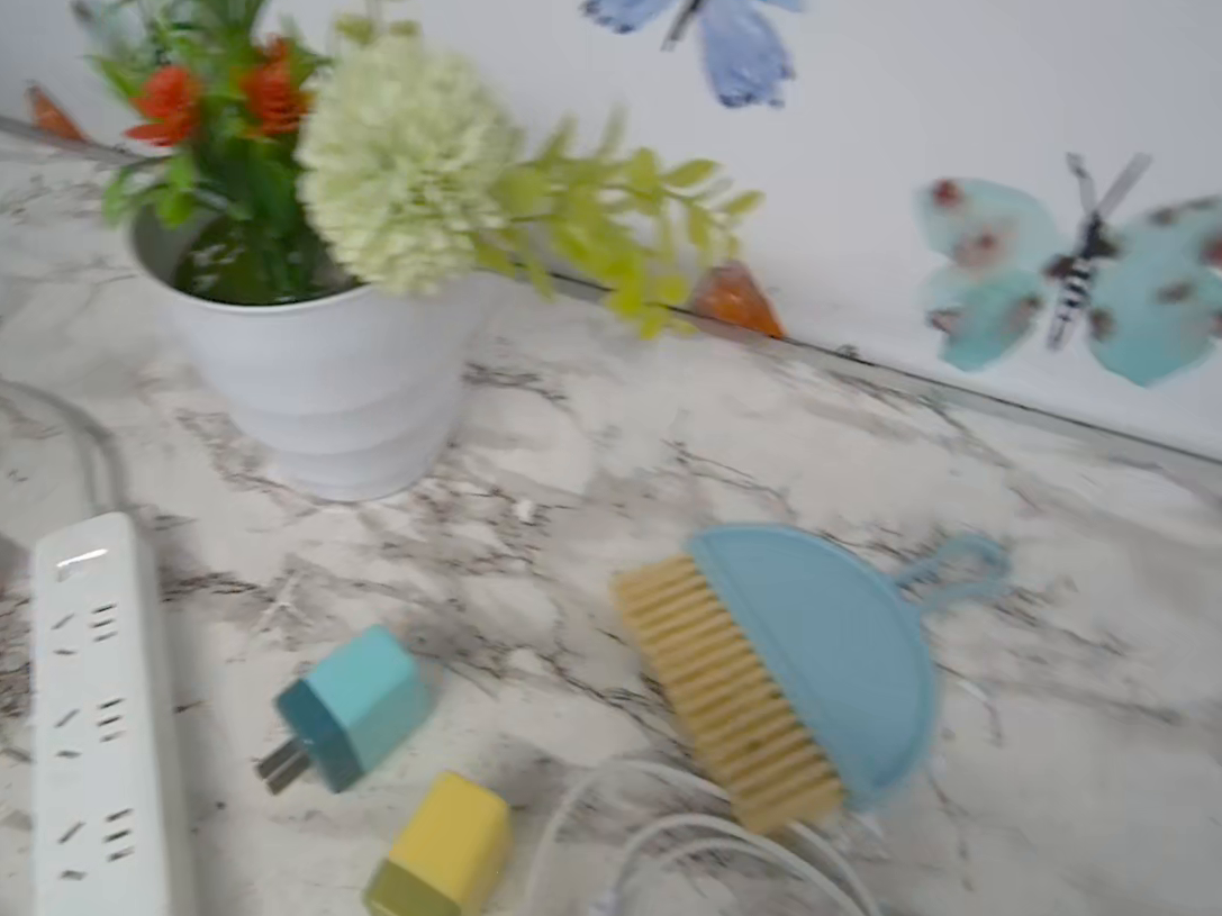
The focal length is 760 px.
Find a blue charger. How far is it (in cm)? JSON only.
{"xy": [358, 707], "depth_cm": 25.3}
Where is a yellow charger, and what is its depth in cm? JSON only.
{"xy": [447, 872], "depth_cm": 22.1}
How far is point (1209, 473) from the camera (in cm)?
35.0
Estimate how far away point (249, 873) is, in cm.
26.3
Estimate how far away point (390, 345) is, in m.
0.272
